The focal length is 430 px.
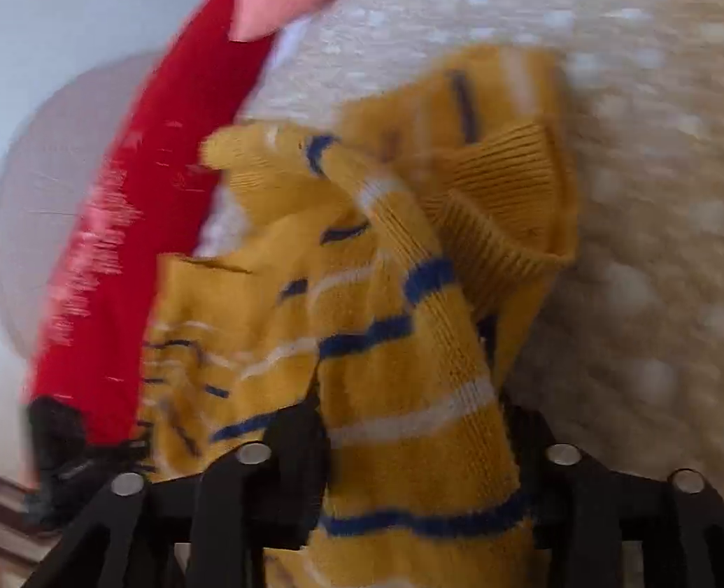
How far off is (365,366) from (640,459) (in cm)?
7.8

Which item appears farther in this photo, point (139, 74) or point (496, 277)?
point (139, 74)

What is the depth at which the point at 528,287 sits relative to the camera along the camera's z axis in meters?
0.107

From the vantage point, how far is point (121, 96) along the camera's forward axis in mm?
1427

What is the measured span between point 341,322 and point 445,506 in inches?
2.03

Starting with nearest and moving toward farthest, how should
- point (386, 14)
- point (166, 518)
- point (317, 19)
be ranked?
point (166, 518), point (386, 14), point (317, 19)

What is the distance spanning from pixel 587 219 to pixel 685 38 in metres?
0.079

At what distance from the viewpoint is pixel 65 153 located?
49.85 inches

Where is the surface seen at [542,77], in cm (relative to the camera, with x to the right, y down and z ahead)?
(6.4, -7.7, 13.0)

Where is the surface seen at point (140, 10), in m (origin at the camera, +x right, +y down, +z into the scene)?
(-1.098, -1.302, 1.515)

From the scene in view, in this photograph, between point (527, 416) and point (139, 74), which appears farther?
point (139, 74)

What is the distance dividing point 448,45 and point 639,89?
135 millimetres

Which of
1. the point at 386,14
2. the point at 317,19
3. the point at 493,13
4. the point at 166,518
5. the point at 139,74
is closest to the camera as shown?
the point at 166,518

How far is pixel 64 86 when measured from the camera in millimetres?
1273

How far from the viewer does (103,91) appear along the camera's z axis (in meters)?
1.377

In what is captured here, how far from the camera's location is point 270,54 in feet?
2.420

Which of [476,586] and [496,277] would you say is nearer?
[476,586]

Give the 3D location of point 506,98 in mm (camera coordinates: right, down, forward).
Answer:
(51, -71, 137)

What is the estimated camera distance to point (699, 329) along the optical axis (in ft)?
0.281

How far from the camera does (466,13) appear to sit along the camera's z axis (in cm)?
21.0

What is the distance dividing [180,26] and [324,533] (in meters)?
2.219

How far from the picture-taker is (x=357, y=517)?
0.298 ft

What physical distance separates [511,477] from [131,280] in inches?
24.47
